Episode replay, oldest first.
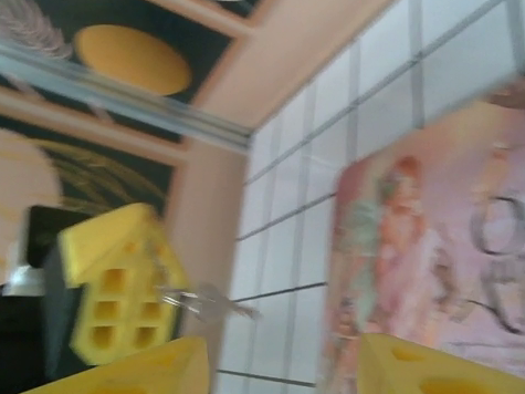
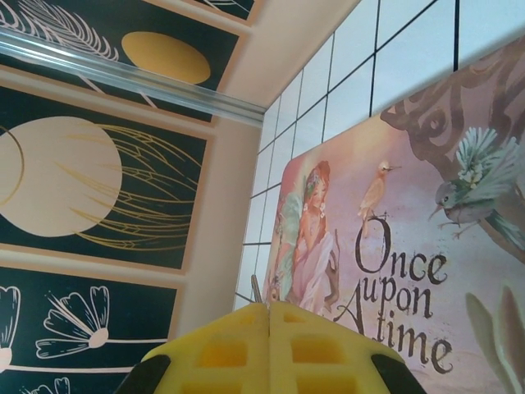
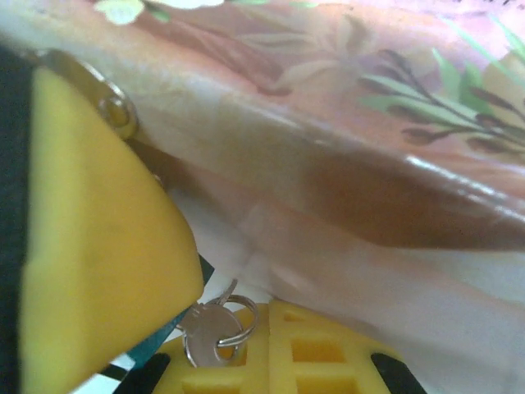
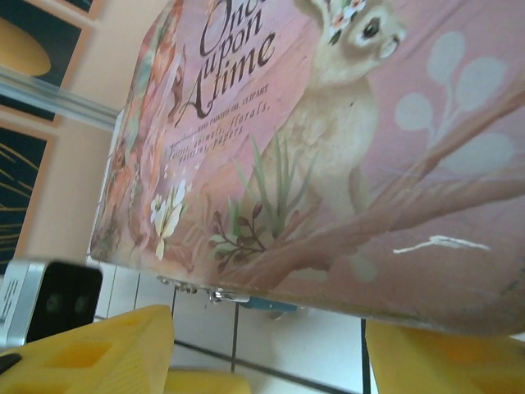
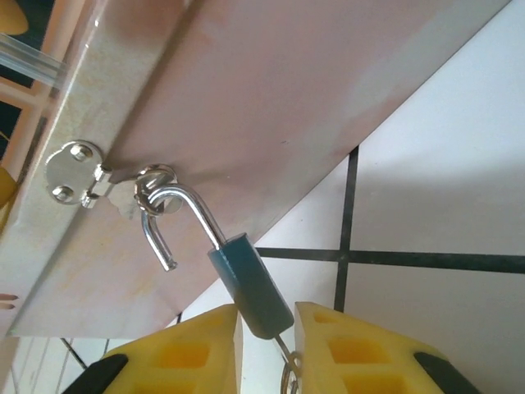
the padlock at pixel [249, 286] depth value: 8.6 cm
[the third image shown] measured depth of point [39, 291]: 2.8 cm
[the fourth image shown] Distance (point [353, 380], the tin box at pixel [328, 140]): 11.9 cm
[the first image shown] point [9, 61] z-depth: 70.7 cm
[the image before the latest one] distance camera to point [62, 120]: 70.6 cm
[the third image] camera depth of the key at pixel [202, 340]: 7.0 cm
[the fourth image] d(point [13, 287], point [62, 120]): 67.5 cm
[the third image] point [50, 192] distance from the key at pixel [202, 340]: 5.1 cm
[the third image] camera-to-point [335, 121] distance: 4.3 cm
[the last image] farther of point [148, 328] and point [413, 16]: point [148, 328]
